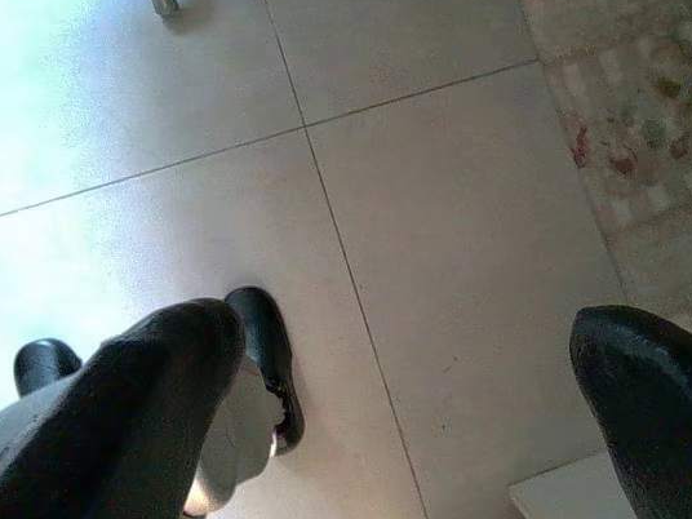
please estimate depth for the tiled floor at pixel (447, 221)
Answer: Roughly 62.5 centimeters from the viewpoint.
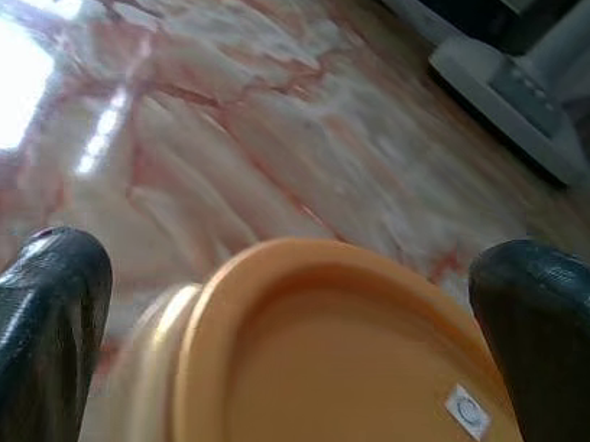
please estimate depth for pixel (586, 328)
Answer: Roughly 7.5 centimeters from the viewpoint.
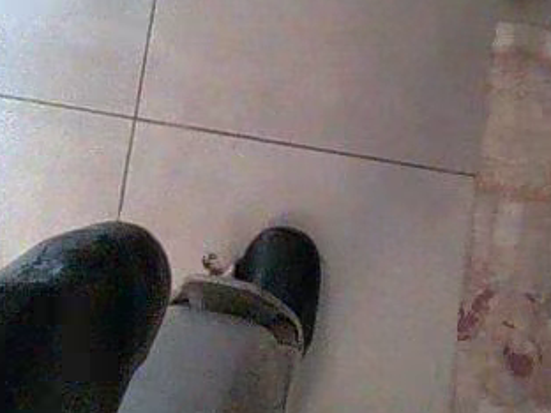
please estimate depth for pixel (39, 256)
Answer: Roughly 8.6 centimeters from the viewpoint.
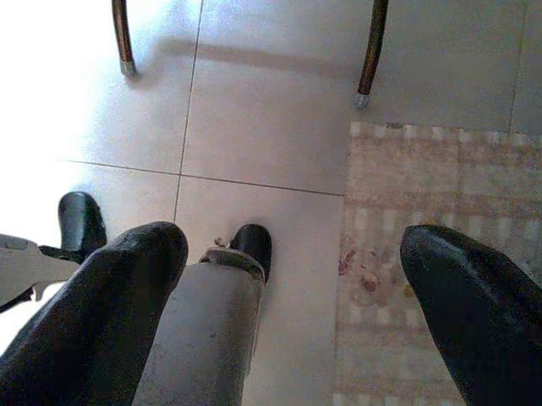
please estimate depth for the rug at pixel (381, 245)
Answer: Roughly 61.8 centimeters from the viewpoint.
